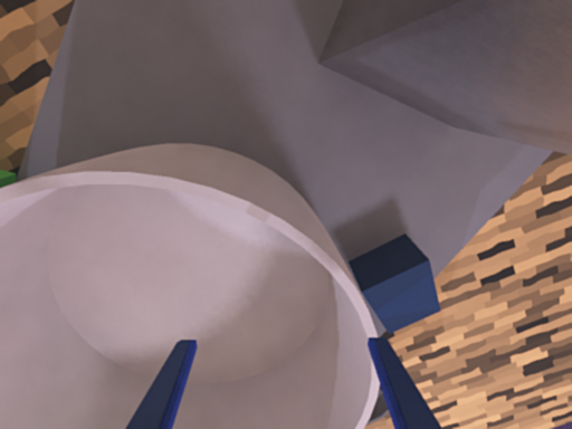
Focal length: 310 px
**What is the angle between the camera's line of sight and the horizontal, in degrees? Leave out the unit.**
67

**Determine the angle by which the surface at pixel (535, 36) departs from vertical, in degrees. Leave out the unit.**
0

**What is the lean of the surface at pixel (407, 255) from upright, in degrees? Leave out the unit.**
0

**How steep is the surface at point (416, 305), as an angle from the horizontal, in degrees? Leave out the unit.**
24

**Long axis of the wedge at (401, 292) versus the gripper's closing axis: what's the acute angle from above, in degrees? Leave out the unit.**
61

